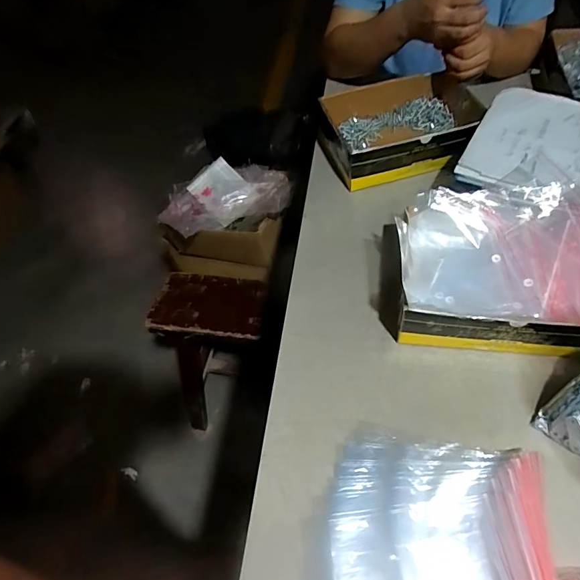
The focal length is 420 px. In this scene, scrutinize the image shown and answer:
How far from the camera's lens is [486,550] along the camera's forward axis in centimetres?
36.8

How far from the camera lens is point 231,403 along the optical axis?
1.354 metres

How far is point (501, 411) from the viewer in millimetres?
456

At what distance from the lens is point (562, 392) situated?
424 mm

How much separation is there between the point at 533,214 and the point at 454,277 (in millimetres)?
126

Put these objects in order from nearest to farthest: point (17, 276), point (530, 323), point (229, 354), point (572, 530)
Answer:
1. point (572, 530)
2. point (530, 323)
3. point (229, 354)
4. point (17, 276)

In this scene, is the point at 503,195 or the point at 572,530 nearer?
the point at 572,530

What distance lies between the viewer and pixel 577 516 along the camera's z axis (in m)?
0.376

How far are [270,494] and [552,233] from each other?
1.472 feet

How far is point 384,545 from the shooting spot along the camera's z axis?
38.8cm

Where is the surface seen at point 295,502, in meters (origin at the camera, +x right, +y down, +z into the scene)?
(0.006, 0.219, 0.426)

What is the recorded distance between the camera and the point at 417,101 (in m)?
0.772

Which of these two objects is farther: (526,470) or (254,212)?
(254,212)

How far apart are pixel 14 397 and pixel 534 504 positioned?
5.273 ft

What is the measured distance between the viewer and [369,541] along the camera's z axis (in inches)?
15.46

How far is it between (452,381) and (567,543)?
18.6cm

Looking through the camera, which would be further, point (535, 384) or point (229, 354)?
point (229, 354)

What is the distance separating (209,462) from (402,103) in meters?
1.137

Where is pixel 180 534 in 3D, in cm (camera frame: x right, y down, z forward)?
(-31.6, 71.7, 123.1)

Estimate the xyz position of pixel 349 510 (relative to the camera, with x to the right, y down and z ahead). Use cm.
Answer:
(6.1, 22.3, 41.3)

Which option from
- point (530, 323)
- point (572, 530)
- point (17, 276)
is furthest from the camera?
point (17, 276)

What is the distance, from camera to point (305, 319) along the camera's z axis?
56.7 cm
